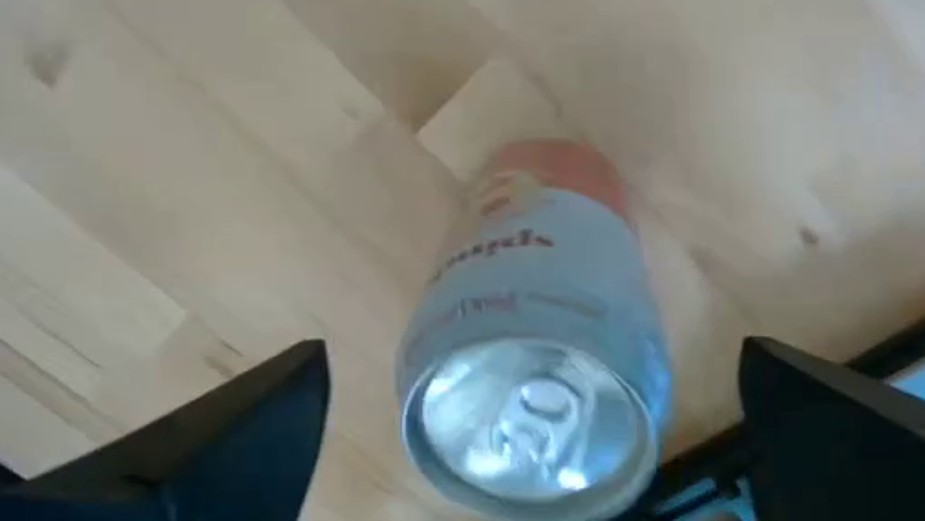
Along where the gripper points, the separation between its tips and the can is 11mm.
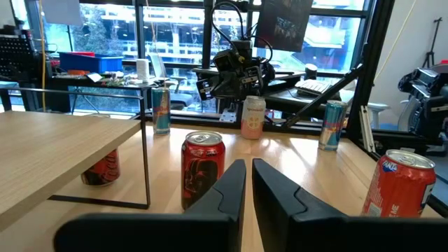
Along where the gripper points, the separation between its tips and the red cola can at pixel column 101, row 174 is 249mm.
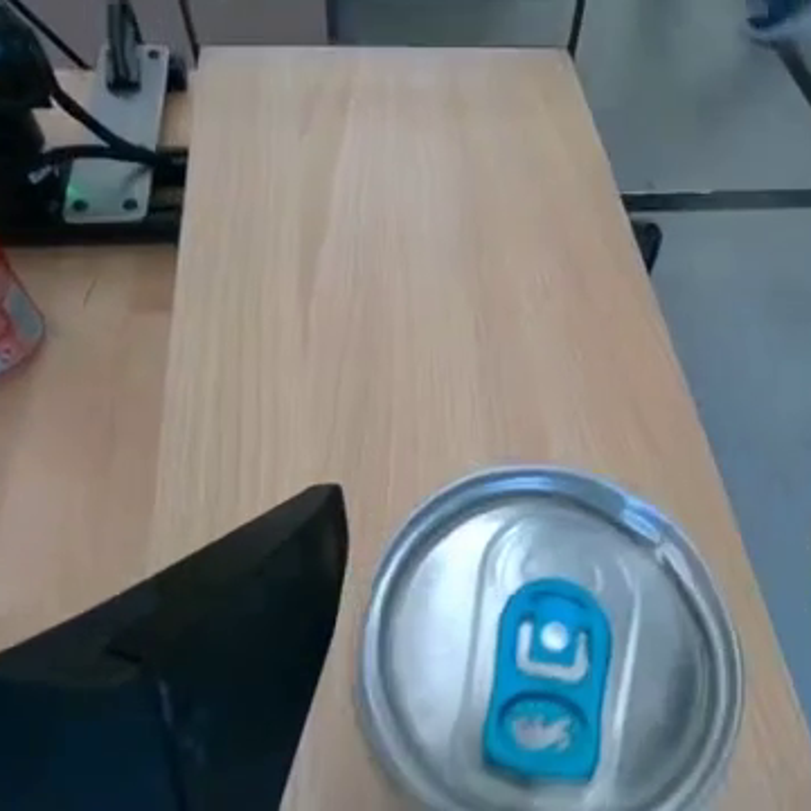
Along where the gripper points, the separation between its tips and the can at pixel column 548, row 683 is 74mm.
